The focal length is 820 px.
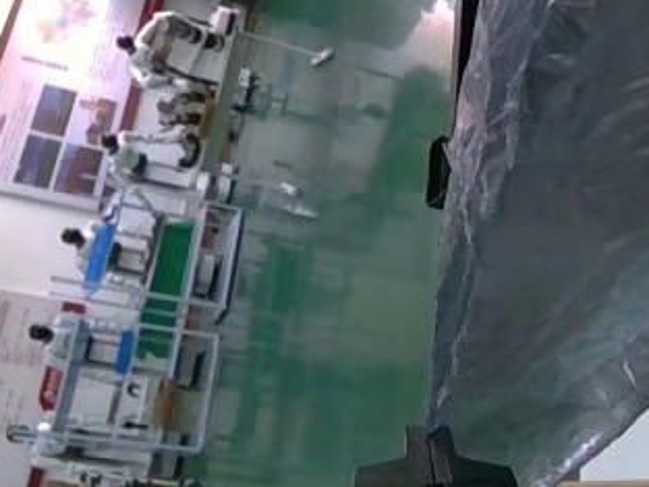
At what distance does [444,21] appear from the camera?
342.8 cm

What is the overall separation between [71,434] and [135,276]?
127.1 cm

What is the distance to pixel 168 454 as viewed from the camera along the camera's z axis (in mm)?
6739

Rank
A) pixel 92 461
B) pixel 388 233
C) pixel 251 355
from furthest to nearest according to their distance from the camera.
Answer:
pixel 92 461 → pixel 251 355 → pixel 388 233

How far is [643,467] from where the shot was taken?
572mm

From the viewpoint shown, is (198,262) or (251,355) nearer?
(251,355)

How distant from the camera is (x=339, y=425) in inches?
144.43

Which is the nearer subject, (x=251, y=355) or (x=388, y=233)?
(x=388, y=233)

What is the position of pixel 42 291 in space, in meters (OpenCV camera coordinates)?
(-2.543, 0.413, 7.729)

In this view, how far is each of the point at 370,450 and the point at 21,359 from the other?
513.8 cm

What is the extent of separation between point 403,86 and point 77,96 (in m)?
5.262

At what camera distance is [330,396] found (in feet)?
12.735

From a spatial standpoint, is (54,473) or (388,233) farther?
(54,473)

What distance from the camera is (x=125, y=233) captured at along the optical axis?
6880mm

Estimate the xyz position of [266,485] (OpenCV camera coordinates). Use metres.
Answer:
(-0.301, 1.300, 4.605)

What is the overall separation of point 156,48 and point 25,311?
358.1cm

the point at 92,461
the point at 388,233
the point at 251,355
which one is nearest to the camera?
the point at 388,233

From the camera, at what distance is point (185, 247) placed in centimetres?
675.3

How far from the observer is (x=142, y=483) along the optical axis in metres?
6.264

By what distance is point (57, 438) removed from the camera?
6.537 metres

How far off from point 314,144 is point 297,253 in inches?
28.56

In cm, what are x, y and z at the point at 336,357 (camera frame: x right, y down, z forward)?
(6.7, 52.5, 389.9)

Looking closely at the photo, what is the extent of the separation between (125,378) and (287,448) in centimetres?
262.5
